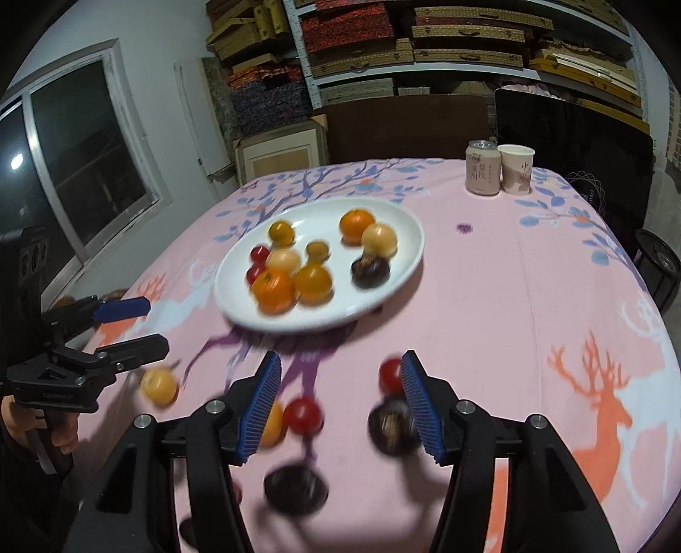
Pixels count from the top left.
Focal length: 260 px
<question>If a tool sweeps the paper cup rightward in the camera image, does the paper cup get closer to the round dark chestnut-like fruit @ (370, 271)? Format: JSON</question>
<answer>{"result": "no"}</answer>
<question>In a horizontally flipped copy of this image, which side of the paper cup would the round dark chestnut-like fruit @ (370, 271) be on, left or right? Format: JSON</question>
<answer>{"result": "right"}</answer>
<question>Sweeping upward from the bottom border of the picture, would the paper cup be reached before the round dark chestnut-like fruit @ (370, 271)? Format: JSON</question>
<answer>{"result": "no"}</answer>
